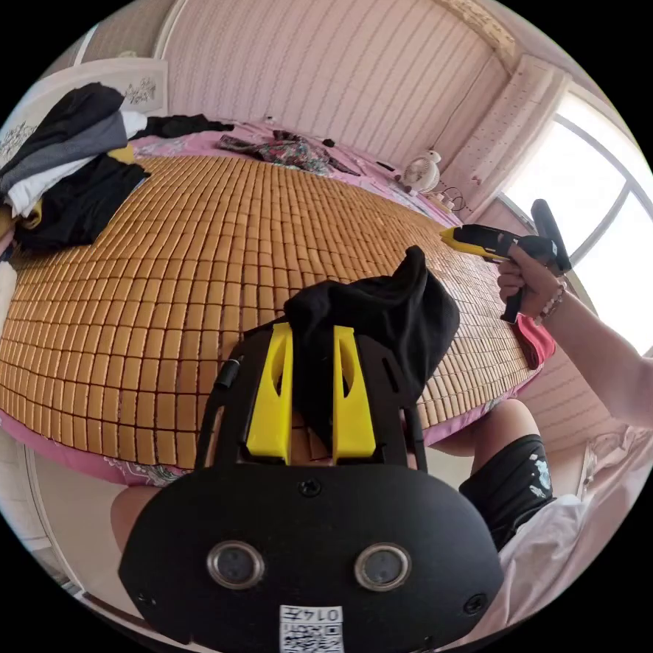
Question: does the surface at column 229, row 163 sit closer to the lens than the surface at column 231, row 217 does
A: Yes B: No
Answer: B

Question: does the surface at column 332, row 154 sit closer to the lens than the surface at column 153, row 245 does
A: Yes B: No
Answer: B

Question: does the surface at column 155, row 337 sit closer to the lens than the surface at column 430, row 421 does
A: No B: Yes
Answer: B

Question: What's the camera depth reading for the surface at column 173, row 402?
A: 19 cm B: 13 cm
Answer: A

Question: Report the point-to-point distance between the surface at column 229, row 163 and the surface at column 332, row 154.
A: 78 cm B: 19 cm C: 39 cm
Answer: A

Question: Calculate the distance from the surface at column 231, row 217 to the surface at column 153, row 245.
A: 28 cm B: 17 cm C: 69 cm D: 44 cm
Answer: B

